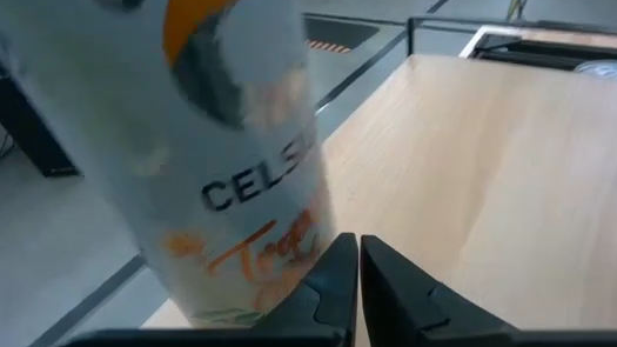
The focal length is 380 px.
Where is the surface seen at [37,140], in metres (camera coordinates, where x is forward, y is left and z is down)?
(1.859, 1.297, -0.157)

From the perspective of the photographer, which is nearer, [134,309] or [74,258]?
[134,309]

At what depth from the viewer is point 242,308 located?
0.10 metres

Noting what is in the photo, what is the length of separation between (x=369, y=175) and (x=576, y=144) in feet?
0.40

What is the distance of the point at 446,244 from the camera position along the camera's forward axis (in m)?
0.17

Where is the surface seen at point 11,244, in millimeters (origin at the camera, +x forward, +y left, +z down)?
(1705, 1309, 312)

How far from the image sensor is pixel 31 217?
1.82 m

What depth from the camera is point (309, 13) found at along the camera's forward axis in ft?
10.96

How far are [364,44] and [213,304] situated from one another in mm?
2836

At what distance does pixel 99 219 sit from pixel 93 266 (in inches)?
10.87

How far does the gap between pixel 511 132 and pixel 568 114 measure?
4.1cm

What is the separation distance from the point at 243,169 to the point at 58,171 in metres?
2.29

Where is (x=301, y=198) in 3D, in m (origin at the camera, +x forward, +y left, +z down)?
(0.087, 0.002, 0.006)

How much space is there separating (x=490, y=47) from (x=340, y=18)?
2.79 m

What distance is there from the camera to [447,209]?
19.1cm

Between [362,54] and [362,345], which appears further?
[362,54]

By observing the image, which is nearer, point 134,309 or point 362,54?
point 134,309

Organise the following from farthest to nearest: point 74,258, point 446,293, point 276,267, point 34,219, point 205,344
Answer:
point 34,219 → point 74,258 → point 276,267 → point 446,293 → point 205,344

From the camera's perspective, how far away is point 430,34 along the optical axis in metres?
2.72

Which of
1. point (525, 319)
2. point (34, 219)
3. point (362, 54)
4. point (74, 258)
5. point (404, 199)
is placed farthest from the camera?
point (362, 54)

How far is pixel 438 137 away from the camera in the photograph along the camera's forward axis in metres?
0.24

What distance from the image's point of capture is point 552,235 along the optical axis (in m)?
0.17

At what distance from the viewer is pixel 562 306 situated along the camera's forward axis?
144 millimetres
